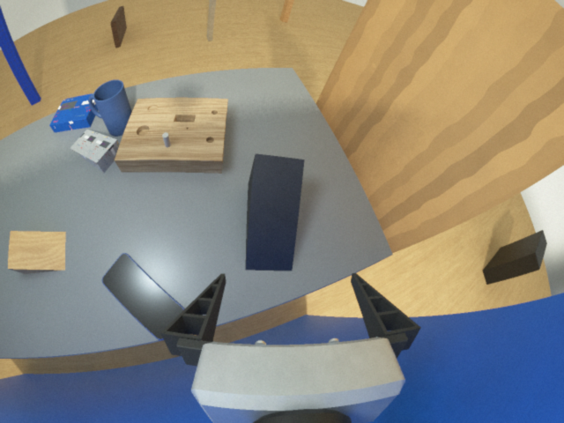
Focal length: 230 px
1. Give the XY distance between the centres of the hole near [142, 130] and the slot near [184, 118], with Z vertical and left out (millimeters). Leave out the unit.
85
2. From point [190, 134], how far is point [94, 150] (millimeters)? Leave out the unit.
204
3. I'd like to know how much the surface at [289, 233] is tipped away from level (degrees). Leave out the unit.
31
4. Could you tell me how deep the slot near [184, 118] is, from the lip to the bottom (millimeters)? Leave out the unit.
20
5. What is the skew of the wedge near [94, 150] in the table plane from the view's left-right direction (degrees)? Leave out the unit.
25
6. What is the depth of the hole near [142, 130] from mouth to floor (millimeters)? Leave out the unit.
12
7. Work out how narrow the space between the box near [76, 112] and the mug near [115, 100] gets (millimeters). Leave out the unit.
23
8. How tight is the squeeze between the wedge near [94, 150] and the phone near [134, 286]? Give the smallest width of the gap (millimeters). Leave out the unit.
171
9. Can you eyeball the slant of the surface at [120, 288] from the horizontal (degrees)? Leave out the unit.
0
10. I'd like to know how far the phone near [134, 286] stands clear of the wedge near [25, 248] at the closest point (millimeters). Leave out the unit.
89
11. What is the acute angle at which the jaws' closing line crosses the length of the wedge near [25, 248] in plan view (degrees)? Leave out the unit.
14
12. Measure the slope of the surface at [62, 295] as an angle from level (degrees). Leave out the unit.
0
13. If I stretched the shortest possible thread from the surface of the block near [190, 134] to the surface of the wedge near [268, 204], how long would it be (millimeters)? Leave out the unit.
52
